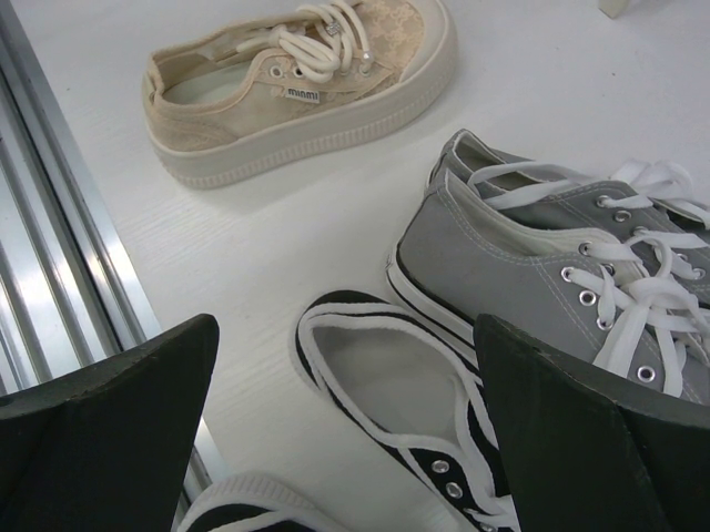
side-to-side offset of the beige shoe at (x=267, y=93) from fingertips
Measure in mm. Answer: left 53 mm
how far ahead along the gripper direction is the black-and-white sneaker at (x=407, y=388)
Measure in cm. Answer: roughly 4.8 cm
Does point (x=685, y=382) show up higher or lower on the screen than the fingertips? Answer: lower
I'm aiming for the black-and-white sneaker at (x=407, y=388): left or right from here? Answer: right
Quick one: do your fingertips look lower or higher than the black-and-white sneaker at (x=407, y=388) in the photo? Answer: higher
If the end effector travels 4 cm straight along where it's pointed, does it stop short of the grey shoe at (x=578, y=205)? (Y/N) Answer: Y
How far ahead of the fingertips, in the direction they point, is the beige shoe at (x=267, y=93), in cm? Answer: roughly 19.3 cm
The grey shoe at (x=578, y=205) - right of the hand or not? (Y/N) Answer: Y
